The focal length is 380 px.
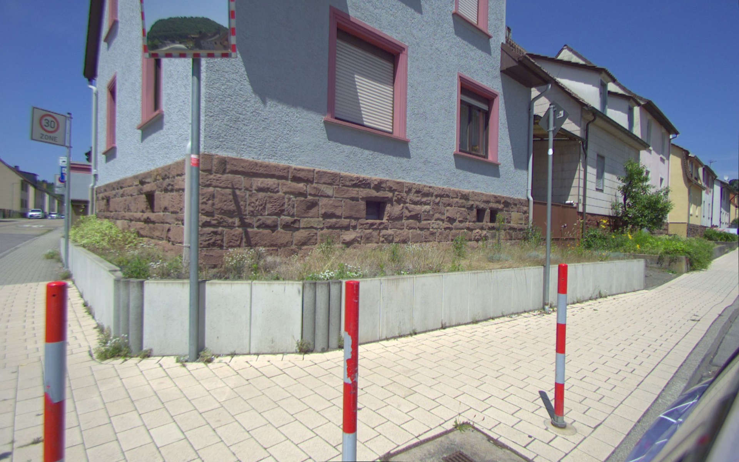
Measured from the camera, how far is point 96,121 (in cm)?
1124

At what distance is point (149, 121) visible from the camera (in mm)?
6578

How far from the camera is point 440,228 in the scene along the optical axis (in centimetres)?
789

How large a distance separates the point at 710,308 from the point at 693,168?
106ft

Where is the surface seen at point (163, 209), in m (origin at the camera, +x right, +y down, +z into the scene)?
(-3.09, -0.25, 5.87)

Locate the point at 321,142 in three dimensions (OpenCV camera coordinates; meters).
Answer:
(-0.66, -1.26, 5.91)

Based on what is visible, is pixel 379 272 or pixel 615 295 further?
pixel 615 295

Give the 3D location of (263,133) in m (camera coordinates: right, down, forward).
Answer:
(-1.38, -1.23, 5.21)

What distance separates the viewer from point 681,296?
7730mm

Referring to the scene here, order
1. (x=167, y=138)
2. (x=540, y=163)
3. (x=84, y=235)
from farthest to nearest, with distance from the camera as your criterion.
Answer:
(x=540, y=163) > (x=84, y=235) > (x=167, y=138)

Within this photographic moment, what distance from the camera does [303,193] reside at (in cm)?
562

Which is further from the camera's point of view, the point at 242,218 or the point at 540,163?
the point at 540,163

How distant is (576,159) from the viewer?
44.6ft

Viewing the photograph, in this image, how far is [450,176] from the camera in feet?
26.9

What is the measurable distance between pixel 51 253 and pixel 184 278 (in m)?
9.59

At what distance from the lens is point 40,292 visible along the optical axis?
6391 millimetres

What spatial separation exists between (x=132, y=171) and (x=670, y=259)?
1520 cm

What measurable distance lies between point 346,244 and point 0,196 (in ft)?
263

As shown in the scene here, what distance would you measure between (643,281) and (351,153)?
7.07 meters

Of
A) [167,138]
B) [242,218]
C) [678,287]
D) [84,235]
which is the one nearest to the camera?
[242,218]

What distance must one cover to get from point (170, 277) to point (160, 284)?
52cm

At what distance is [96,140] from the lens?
11259mm

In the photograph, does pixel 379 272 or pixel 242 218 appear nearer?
pixel 379 272
